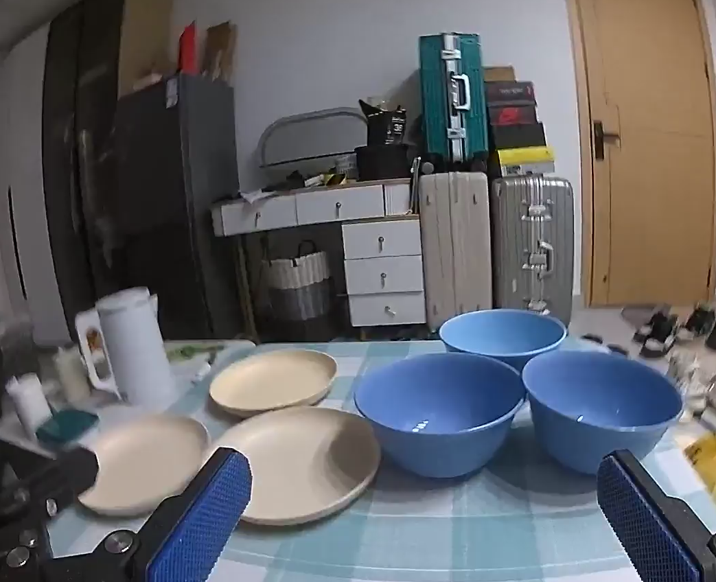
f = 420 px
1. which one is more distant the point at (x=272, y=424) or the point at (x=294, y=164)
the point at (x=294, y=164)
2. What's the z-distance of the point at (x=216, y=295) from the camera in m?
2.16 m
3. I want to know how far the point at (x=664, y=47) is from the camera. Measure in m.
1.65 m
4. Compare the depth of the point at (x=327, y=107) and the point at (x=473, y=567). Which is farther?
the point at (x=327, y=107)
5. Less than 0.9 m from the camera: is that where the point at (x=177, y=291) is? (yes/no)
no
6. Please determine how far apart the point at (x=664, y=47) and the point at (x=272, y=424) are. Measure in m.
2.67 m
